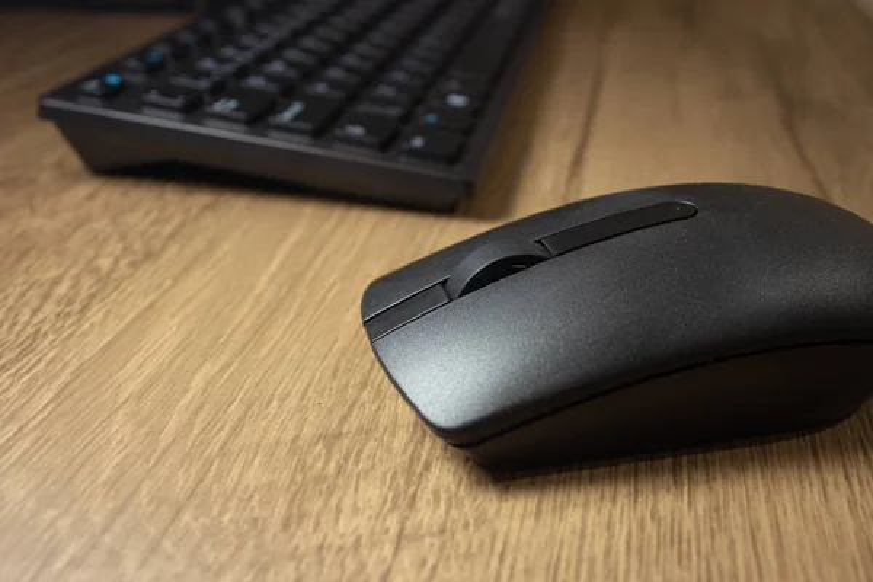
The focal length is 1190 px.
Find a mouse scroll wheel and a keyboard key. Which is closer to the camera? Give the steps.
Mouse scroll wheel: pixel (493, 265), depth ≈ 18.6 cm
Keyboard key: pixel (306, 115), depth ≈ 25.2 cm
Compare the depths: 18.6 < 25.2
Closer to the camera: mouse scroll wheel
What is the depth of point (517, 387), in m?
0.168
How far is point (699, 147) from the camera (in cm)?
28.2
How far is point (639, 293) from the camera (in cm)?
17.5
